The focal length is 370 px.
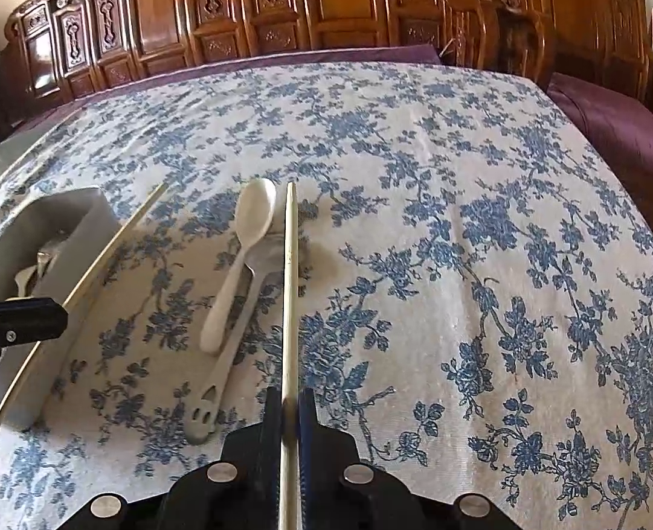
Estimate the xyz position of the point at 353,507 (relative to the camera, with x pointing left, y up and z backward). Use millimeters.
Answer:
(-7, -52, -68)

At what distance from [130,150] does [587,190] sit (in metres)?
0.56

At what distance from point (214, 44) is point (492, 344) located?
1389mm

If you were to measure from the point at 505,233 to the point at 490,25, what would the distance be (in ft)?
1.85

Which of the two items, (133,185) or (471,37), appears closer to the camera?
(133,185)

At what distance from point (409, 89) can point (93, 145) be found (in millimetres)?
495

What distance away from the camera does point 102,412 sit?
0.613 feet

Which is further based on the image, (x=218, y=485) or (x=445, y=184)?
(x=445, y=184)

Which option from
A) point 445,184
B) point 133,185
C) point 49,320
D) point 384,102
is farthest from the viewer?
point 384,102

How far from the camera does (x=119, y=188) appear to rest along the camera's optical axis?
0.38 metres

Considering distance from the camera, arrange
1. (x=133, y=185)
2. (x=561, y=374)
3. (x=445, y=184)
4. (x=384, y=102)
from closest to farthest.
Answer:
(x=561, y=374)
(x=445, y=184)
(x=133, y=185)
(x=384, y=102)

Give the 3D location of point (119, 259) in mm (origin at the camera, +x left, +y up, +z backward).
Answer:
(177, 9, -286)

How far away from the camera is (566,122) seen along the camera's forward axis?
429 mm

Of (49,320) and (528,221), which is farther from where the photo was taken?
(528,221)

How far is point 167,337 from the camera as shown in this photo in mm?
225

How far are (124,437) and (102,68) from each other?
165.9 cm

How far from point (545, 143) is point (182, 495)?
1.562 ft

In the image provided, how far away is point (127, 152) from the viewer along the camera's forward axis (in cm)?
43.9

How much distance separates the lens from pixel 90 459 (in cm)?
16.4

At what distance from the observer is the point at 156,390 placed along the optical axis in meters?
0.20

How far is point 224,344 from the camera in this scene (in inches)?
8.60

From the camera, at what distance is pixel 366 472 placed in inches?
3.01

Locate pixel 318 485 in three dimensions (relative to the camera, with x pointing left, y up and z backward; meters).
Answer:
(0.001, -0.049, -0.073)
